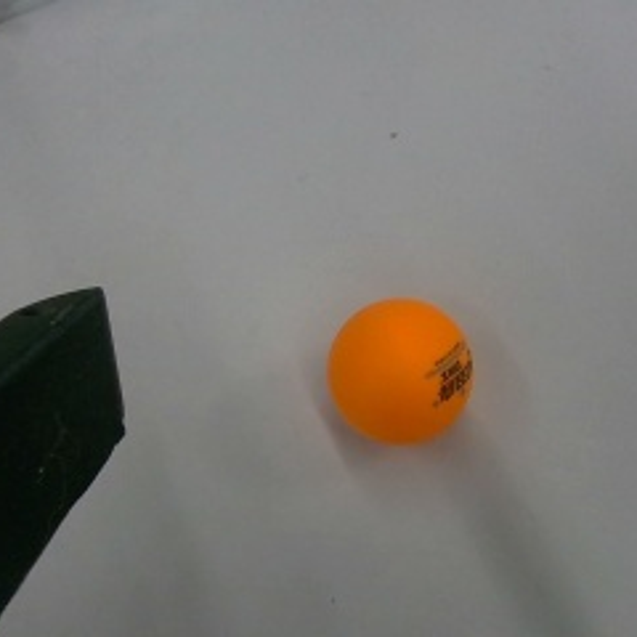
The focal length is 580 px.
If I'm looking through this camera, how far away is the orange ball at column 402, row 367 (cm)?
It's about 14.3 cm away.
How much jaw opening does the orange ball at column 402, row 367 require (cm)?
It's about 3.8 cm across.
